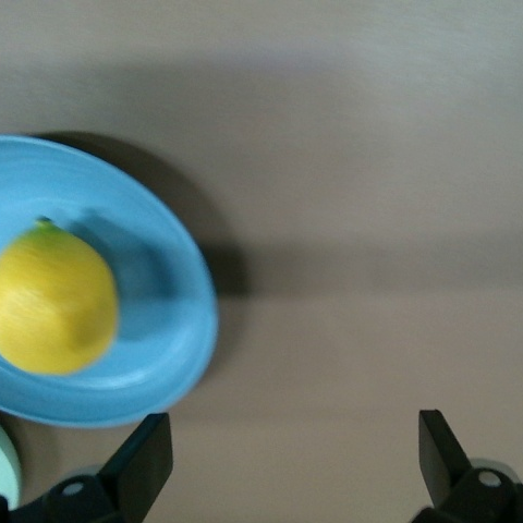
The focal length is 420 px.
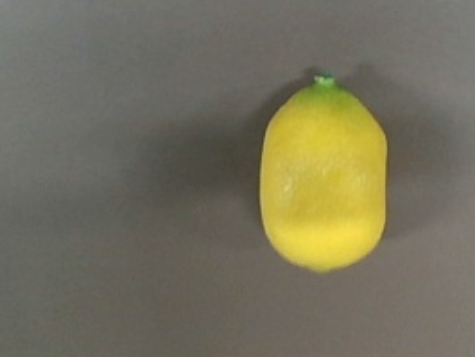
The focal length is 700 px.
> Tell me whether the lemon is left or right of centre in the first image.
left
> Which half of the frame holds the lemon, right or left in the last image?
right
